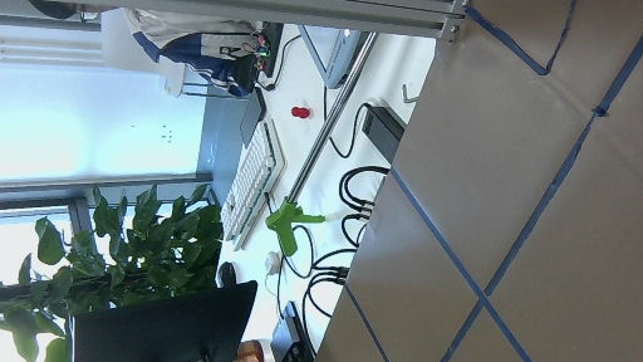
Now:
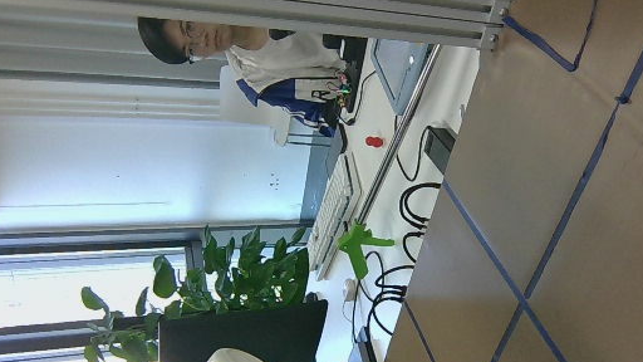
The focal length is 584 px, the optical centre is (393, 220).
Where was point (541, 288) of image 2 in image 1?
[504, 287]
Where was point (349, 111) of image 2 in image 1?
[268, 75]
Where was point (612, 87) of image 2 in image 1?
[588, 97]
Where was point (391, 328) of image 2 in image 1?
[329, 310]
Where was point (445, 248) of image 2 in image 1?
[394, 238]
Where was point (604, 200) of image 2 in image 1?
[576, 209]
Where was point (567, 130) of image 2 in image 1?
[536, 134]
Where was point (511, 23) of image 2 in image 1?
[474, 15]
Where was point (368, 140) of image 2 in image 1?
[293, 110]
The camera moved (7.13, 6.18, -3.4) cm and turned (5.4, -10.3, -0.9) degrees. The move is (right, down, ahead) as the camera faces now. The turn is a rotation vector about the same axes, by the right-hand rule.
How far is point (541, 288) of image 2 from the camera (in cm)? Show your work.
Same point in image 1: (504, 287)
Lens distortion: small
Without the rotation = (504, 287) rotated by (-5.4, 10.3, 0.9) degrees = (619, 352)
Disparity in x = 619 − 541 = 78 px
Pixels from centre = 619 − 393 = 226 px
Depth = (focal length × move right − pixels from centre × move ahead) / disparity = (584 × 7.13 − 226 × (-3.4)) / 78 = (4163.92 − (-768.4)) / 78 = 4932.32 / 78 = 63.2 cm
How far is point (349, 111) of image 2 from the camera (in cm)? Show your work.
Same point in image 1: (268, 75)
Lens distortion: small
Without the rotation = (268, 75) rotated by (-5.4, 10.3, 0.9) degrees = (378, 134)
Disparity in x = 378 − 349 = 29 px
Pixels from centre = 378 − 393 = -15 px
Depth = (focal length × move right − pixels from centre × move ahead) / disparity = (584 × 7.13 − (-15) × (-3.4)) / 29 = (4163.92 − 51) / 29 = 4112.92 / 29 = 141.8 cm
